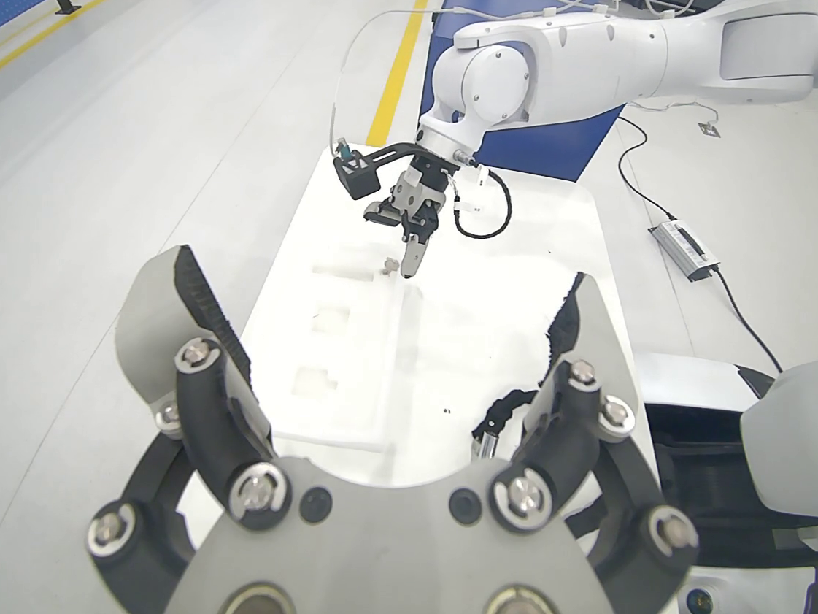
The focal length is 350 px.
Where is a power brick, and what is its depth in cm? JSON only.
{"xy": [686, 248], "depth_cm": 143.1}
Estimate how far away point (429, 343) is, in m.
0.525
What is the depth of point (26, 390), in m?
0.967
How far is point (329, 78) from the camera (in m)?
2.057
